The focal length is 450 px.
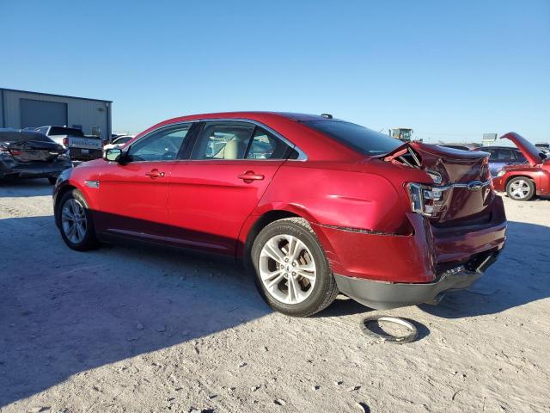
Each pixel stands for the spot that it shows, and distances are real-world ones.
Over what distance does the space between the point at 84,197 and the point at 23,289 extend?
57.9 inches

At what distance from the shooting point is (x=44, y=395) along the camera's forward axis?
2285 mm

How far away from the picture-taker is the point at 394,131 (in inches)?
333

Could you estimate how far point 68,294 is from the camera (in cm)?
367

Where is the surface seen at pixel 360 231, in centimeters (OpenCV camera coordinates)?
(55, 16, 288)

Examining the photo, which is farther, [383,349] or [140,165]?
[140,165]

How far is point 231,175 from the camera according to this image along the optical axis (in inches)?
143

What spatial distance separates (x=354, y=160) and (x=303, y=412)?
65.6 inches

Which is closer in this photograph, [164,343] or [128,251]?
[164,343]

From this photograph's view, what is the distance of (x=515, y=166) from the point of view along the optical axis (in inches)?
465

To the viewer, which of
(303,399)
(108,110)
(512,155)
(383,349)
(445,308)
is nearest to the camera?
(303,399)

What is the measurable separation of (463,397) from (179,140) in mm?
3178

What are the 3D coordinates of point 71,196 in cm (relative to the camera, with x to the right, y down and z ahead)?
(-237, -12, 520)

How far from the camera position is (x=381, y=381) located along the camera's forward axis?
2.49 metres

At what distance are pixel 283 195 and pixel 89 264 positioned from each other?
2423mm

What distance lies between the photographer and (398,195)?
2812mm

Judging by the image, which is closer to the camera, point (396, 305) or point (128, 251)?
point (396, 305)

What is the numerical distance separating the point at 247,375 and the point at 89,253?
10.4 feet

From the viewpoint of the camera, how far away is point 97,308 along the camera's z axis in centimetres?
341

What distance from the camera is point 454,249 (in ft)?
9.94

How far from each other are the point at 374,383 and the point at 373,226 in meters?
0.93

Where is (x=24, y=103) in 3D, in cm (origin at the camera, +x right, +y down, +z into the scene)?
(-1720, -705, 3059)

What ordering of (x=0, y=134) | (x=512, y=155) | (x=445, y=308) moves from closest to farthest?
(x=445, y=308) → (x=0, y=134) → (x=512, y=155)
